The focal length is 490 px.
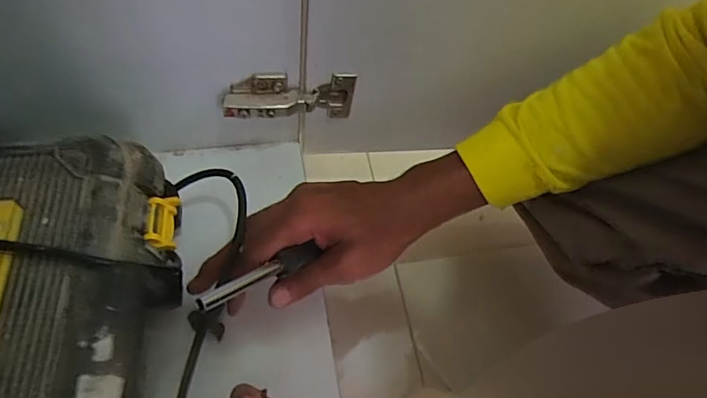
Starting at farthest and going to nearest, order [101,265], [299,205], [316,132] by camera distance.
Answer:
1. [316,132]
2. [299,205]
3. [101,265]

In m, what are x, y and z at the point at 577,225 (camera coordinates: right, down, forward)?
(0.191, 0.023, 0.422)

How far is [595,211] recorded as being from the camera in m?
0.408

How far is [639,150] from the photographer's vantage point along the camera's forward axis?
1.198 ft

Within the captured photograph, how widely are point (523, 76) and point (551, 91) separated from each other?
94 mm

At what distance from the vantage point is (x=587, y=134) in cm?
36.2

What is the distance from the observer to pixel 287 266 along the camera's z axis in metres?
0.369

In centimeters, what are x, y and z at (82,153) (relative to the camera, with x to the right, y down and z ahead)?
(-19.3, -3.2, 35.1)

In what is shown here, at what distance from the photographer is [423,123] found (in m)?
0.506

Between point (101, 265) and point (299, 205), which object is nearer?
point (101, 265)

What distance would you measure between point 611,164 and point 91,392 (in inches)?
14.78

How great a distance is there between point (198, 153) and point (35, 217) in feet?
0.621

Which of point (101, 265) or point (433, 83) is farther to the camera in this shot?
point (433, 83)

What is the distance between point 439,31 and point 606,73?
13.2 centimetres

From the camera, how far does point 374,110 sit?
0.482m

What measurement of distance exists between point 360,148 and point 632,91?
26.8 cm

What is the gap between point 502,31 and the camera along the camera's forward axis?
0.413 metres

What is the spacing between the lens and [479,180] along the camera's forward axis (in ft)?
1.230

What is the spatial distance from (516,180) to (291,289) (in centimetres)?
18.8

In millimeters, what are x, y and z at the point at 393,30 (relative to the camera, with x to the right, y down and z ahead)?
(33, -138, 403)

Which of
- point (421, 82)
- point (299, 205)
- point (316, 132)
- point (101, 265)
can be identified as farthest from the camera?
point (316, 132)

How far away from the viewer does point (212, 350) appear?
1.366ft

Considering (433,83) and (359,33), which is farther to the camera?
(433,83)
